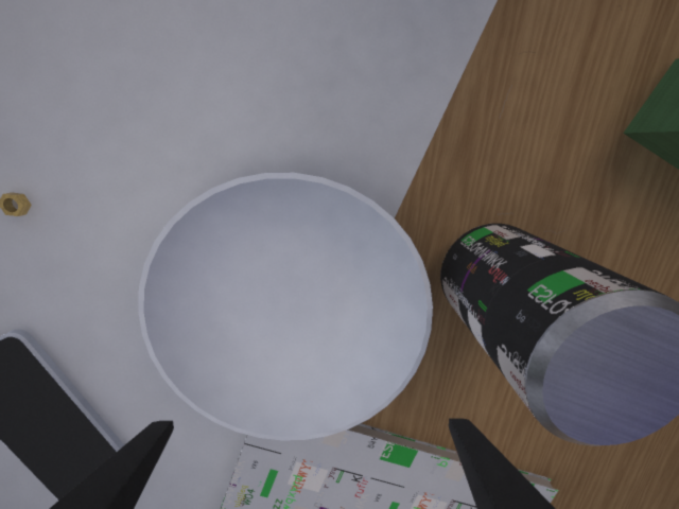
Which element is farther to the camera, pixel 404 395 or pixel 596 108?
pixel 404 395

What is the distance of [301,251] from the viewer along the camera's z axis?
0.243 metres

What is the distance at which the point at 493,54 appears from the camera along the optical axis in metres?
0.217

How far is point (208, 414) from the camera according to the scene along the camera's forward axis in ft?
0.762

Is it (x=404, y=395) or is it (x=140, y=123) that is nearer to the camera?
(x=140, y=123)

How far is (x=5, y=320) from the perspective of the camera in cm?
25.5

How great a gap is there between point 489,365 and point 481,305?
0.374ft

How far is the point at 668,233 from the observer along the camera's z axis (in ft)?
0.821

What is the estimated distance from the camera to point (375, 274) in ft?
0.790

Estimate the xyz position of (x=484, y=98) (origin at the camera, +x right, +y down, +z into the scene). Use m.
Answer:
(0.085, -0.092, 0.224)

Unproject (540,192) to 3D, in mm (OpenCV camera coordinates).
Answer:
(127, -39, 240)

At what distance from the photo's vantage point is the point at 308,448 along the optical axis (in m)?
0.278

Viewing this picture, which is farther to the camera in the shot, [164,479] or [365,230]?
[164,479]

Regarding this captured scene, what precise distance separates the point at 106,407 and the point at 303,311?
0.164 meters

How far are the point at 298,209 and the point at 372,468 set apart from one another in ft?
0.661

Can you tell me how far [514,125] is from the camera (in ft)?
0.750

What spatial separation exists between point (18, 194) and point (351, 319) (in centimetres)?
21.8
